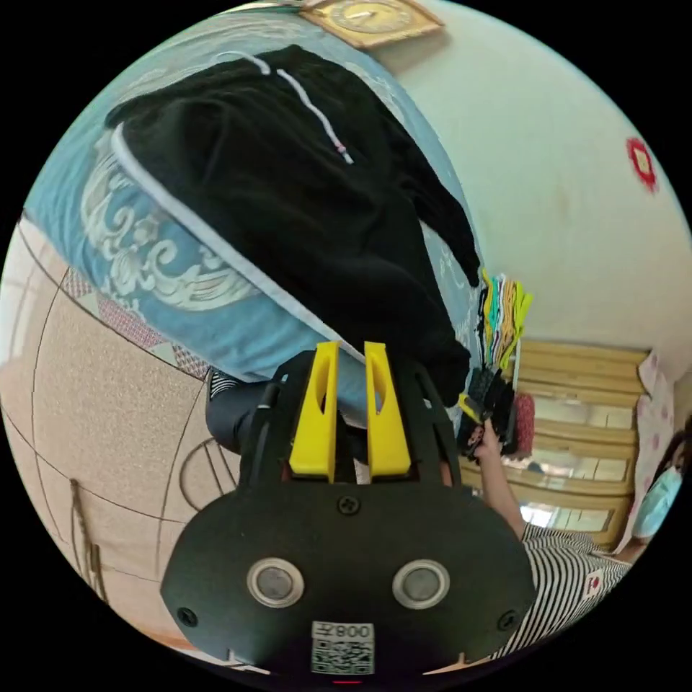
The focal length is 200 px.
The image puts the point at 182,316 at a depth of 0.172 meters.
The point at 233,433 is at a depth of 0.297 meters.
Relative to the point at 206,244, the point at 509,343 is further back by 0.876 meters.
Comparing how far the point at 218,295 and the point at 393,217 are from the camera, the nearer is the point at 218,295.
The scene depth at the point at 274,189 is 0.203 meters.
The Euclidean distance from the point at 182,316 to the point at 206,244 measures 0.081 meters.
